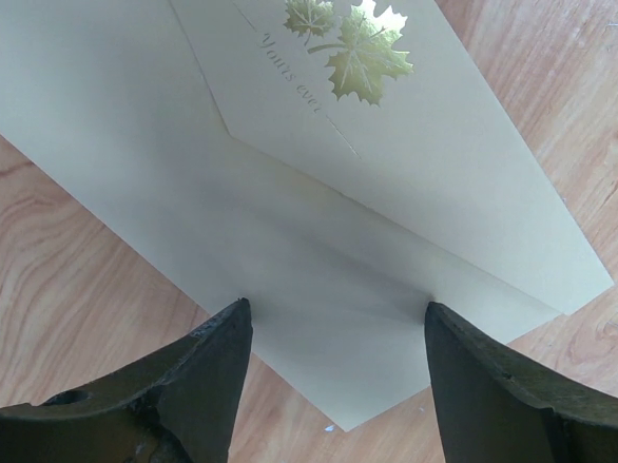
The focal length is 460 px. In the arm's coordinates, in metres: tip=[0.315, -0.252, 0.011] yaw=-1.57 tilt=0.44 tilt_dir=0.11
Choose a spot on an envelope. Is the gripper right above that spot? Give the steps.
Envelope: at (394, 215)
Where the gripper would land: (338, 308)
Error right in the image ~ 0.016 m
Error up in the image ~ 0.034 m
Image right, in the arm's axes = (cos(yaw), sin(yaw)) = (cos(-1.57), sin(-1.57)) = (0.001, -1.000)
Image up, in the arm's axes = (-sin(yaw), cos(yaw)) = (1.000, 0.001)
Move = error right * image right + error up * image up = 0.016 * (0.001, -1.000) + 0.034 * (1.000, 0.001) = (0.034, -0.016) m
New position = tip + move = (0.315, -0.252) + (0.034, -0.016) = (0.349, -0.268) m
Distance to move = sqrt(0.034**2 + (-0.016)**2) = 0.038 m
Lined up (within 0.02 m)? 0.038 >= 0.02, so no
